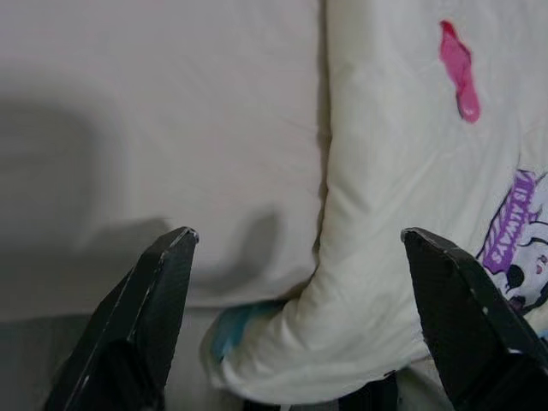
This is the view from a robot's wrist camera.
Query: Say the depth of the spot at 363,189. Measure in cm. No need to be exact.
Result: 19 cm
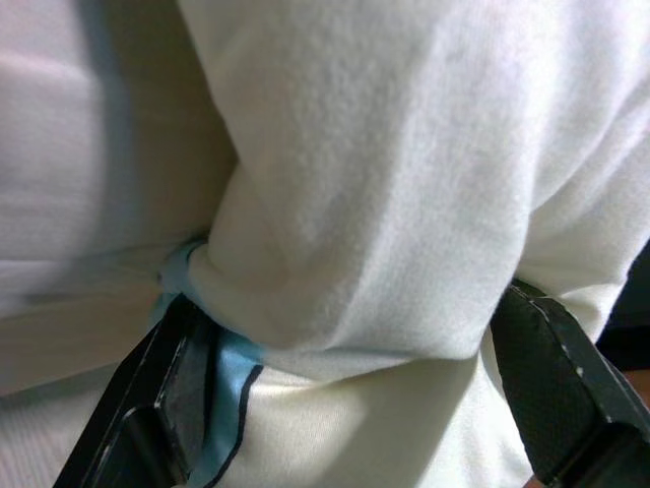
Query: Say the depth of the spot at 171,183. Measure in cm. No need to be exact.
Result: 7 cm
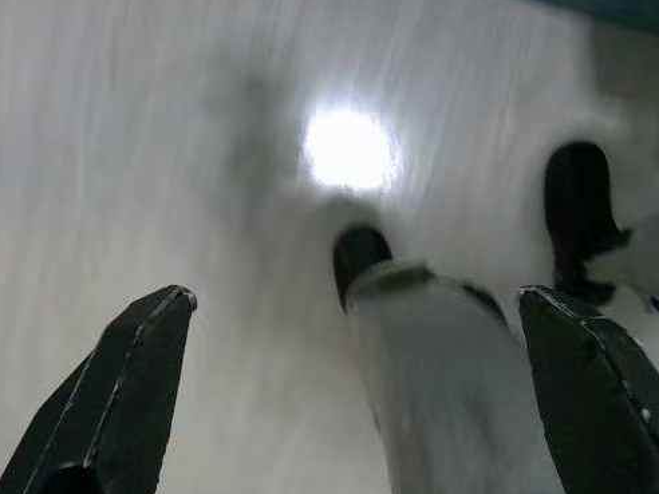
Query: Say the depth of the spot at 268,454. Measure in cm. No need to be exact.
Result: 65 cm
